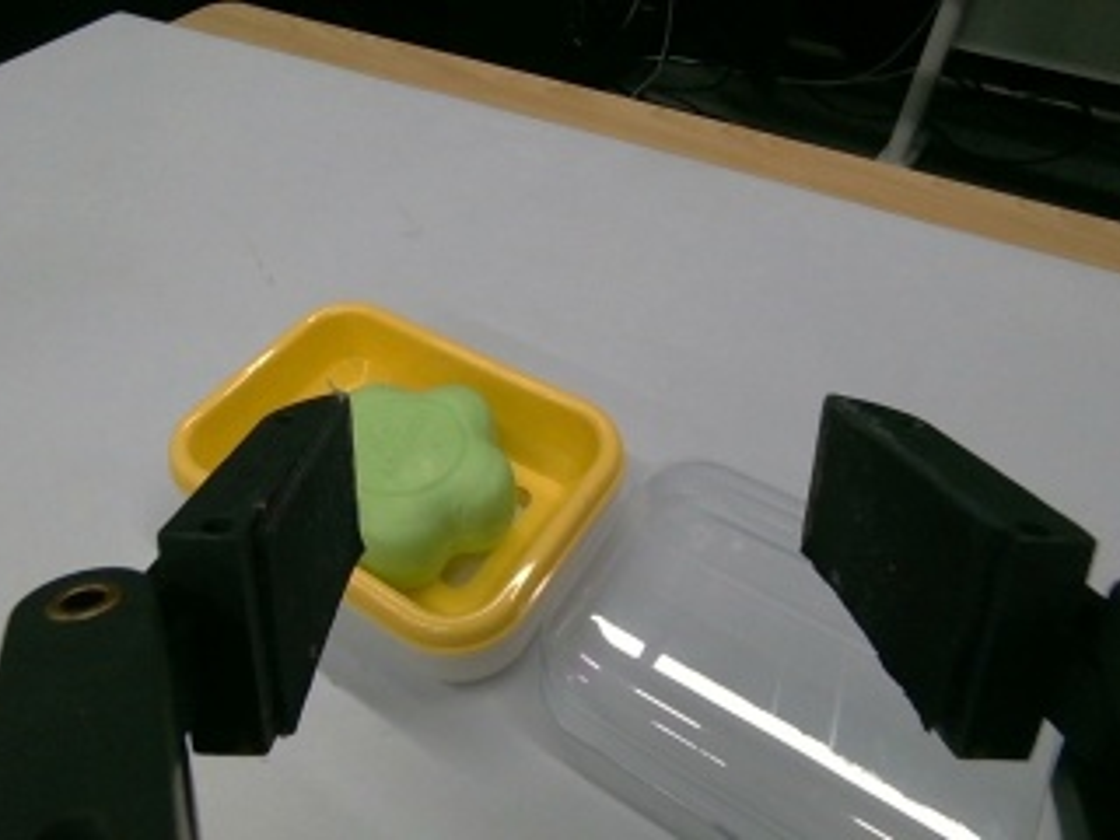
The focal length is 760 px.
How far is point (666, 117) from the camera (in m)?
0.46
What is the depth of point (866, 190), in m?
0.40
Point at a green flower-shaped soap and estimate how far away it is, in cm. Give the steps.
Position in the image: (432, 474)
Endpoints: (430, 390), (440, 579)
Size in the image = √((440 - 430)² + (579 - 390)²) = 189 px
Real size ≈ 5.7 cm
Depth = focal length · real size / size in the image = 760 · 5.7 / 189 = 22.9 cm
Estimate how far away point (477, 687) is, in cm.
22.1
